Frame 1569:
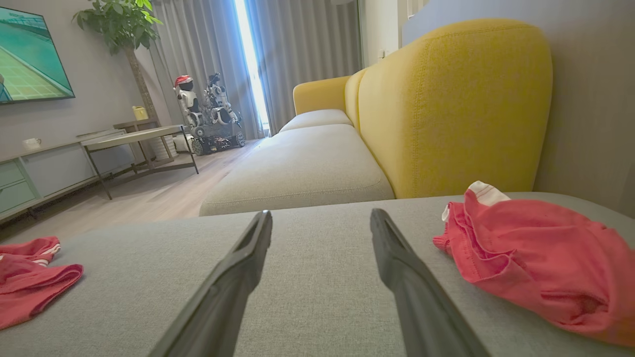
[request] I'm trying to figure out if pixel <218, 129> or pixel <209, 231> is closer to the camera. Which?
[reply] Pixel <209, 231>.
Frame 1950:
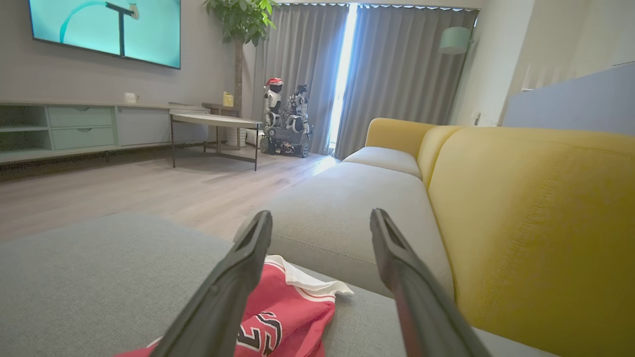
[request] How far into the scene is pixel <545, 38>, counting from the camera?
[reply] 1264 mm.
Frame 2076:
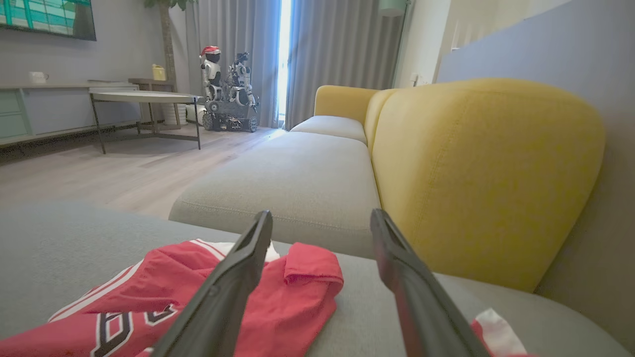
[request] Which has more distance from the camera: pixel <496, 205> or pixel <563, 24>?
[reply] Pixel <563, 24>.
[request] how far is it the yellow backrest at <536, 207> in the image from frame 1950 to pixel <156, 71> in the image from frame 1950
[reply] 3078 mm.
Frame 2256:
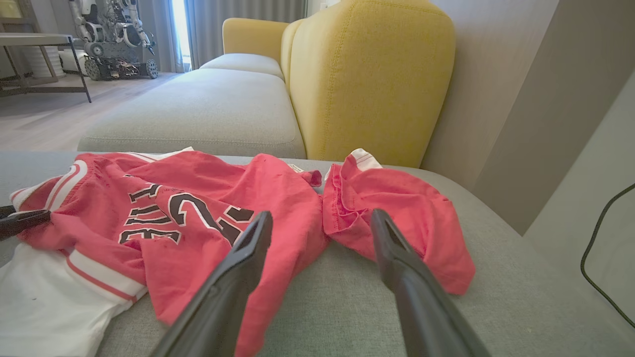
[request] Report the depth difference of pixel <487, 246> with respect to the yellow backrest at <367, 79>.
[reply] -211 mm.
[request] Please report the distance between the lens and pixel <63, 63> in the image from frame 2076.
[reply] 1963 mm.
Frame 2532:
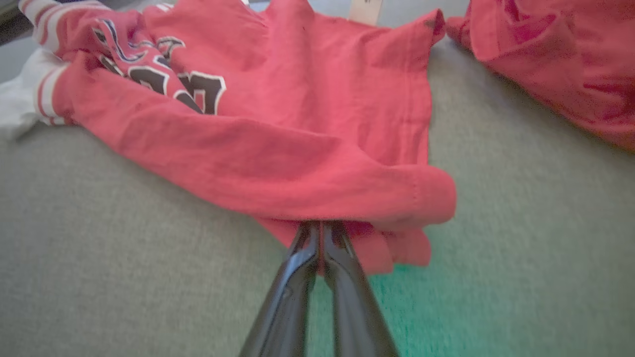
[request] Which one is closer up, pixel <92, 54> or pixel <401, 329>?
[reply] Pixel <401, 329>.
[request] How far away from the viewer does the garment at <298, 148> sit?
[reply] 110 mm.
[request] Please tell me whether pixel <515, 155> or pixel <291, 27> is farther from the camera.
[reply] Pixel <291, 27>.
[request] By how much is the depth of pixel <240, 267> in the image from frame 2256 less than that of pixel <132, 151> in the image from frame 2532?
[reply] 59 mm.
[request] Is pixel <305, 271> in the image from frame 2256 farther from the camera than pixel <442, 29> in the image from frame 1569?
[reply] Nope.
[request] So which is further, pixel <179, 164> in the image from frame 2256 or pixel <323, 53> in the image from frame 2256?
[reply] Pixel <323, 53> in the image from frame 2256.
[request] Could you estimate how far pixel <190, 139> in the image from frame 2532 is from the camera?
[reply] 121 mm.
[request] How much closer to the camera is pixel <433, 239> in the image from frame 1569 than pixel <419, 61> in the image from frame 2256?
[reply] 228 mm.
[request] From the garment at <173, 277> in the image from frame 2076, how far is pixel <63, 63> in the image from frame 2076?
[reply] 2914 mm.
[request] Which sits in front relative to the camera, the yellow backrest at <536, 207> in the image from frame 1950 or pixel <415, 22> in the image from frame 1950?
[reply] The yellow backrest at <536, 207> in the image from frame 1950.
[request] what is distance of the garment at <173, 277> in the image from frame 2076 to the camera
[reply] 267 mm.
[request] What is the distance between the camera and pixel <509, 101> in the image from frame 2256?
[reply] 439 mm.
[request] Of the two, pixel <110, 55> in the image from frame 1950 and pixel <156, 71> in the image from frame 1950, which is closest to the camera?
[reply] Pixel <110, 55> in the image from frame 1950.
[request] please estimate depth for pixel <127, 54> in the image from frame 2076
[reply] 2526 mm.
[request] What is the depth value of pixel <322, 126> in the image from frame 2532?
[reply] 155 mm.
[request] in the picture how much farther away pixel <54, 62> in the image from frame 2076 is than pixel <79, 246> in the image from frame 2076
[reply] 1550 mm.
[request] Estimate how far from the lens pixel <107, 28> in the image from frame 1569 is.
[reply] 2529 mm.
